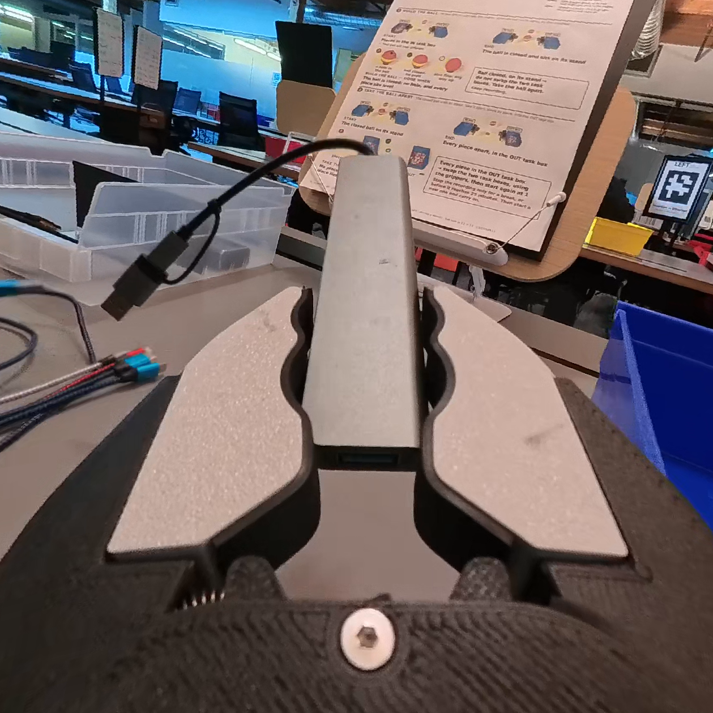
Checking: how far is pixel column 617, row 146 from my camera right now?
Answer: Roughly 44.0 centimeters from the viewpoint.
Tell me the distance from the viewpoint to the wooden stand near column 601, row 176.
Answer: I'd say 44.1 centimeters.
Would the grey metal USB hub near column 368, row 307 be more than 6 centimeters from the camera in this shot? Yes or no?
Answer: yes
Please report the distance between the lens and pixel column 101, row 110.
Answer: 294.0 centimeters from the camera.
